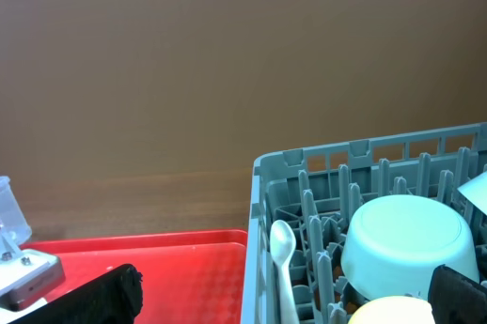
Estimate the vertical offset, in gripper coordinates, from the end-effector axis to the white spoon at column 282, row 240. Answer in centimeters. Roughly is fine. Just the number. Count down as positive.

13

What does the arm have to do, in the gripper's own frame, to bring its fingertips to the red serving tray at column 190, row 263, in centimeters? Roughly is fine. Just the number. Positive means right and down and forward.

-12, 20, 23

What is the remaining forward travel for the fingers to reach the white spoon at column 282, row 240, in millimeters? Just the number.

191

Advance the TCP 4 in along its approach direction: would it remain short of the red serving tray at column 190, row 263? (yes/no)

yes

